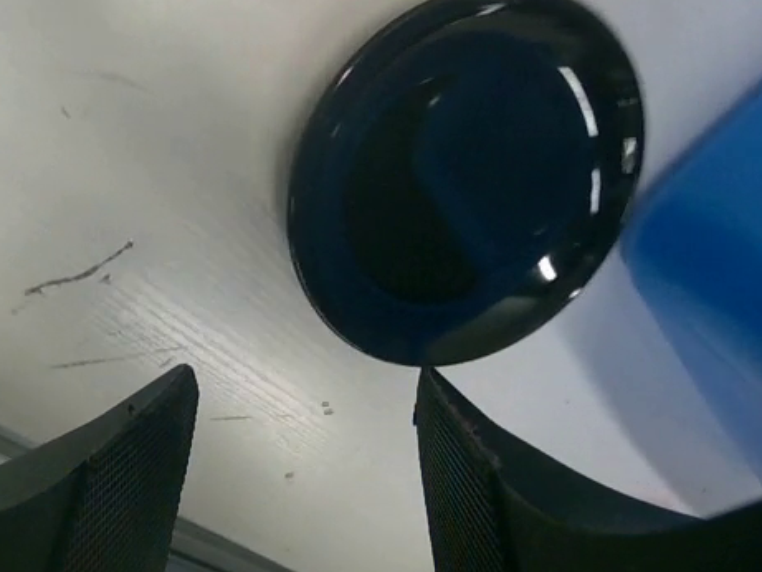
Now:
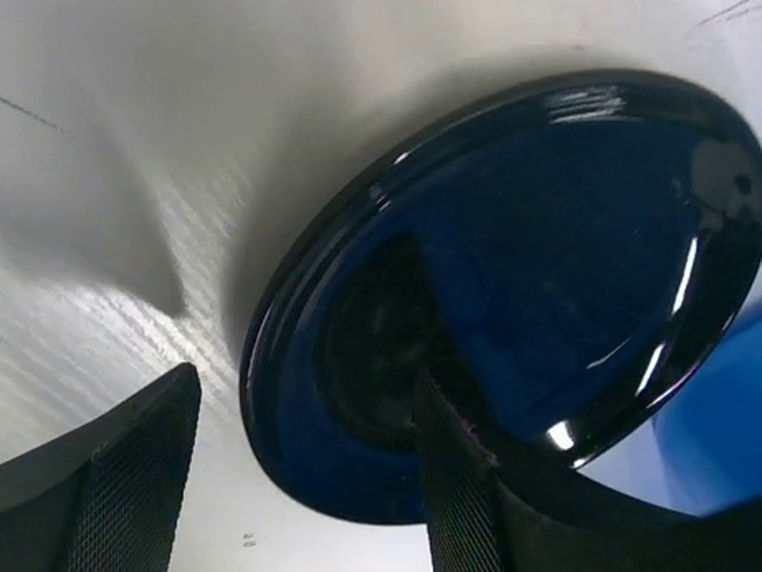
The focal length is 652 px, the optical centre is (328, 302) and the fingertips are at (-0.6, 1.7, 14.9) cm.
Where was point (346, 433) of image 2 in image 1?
[377, 286]
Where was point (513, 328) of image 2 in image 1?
[476, 192]
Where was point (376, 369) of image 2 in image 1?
[386, 238]
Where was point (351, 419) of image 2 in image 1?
[378, 275]
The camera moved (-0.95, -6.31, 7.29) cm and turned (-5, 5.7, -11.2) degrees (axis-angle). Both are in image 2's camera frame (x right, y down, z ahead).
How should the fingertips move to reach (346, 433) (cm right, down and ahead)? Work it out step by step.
Match in image 1: (377, 286)
Lens distortion: small
Without the rotation = (377, 286) rotated by (5, -5.7, 11.2) degrees = (320, 233)
Disparity in y = 233 - 433 = -200 px
Pixels from centre = 233 - 302 = -69 px
Depth = (focal length * move down - pixels from centre * move ahead) / disparity = (652 * (-6.31) - (-69) * 7.29) / (-200) = (-4114.12 - (-503.01)) / (-200) = -3611.11 / (-200) = 18.1 cm
Right of the camera = (x - centre x) * depth / focal length = (346 - 328) * 18.1 / 652 = 0.5 cm
Down from the camera = (y - centre y) * depth / focal length = (433 - 302) * 18.1 / 652 = 3.6 cm
Offset = (right, down, depth) - fingertips = (0.5, 3.6, 18.1) - (-0.6, 1.7, 14.9) = (1.1, 1.9, 3.2) cm
Between the fingers? no
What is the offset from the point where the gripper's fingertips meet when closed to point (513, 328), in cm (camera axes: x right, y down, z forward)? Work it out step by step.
Match in image 1: (476, 192)
Lens distortion: small
Without the rotation = (476, 192) rotated by (5, -5.7, 11.2) degrees = (435, 160)
Disparity in y = 160 - 328 = -168 px
Pixels from centre = 160 - 302 = -142 px
Depth = (focal length * move down - pixels from centre * move ahead) / disparity = (652 * (-6.31) - (-142) * 7.29) / (-168) = (-4114.12 - (-1035.18)) / (-168) = -3078.94 / (-168) = 18.3 cm
Right of the camera = (x - centre x) * depth / focal length = (513 - 328) * 18.3 / 652 = 5.2 cm
Down from the camera = (y - centre y) * depth / focal length = (328 - 302) * 18.3 / 652 = 0.7 cm
Offset = (right, down, depth) - fingertips = (5.2, 0.7, 18.3) - (-0.6, 1.7, 14.9) = (5.8, -1.0, 3.4) cm
Between the fingers? no
